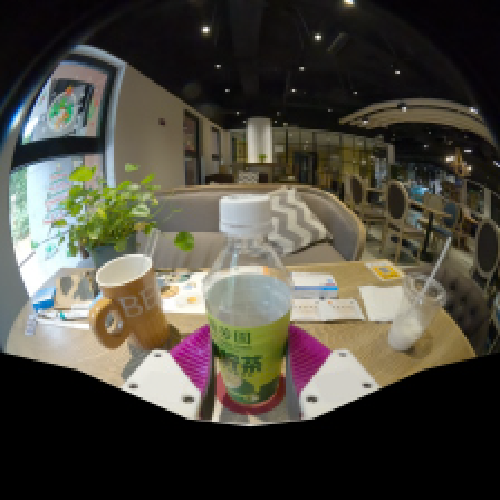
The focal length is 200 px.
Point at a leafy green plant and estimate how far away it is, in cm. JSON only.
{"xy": [103, 215], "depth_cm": 29.1}
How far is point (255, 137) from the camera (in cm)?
433.7
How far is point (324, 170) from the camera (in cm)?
536.1
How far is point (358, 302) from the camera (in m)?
0.336
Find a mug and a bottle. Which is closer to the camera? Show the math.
Mug: pixel (128, 284), depth ≈ 18.9 cm
Bottle: pixel (246, 291), depth ≈ 9.1 cm
Comparison: 9.1 < 18.9
Closer: bottle
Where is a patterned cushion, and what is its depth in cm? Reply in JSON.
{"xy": [295, 228], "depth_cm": 108.9}
